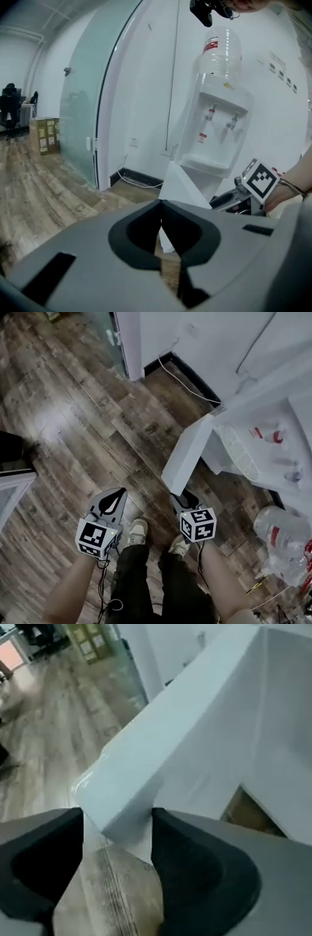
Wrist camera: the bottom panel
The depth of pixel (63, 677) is 135 centimeters.
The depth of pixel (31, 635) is 180 centimeters.
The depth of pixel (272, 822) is 42 centimeters.
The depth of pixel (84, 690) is 105 centimeters.
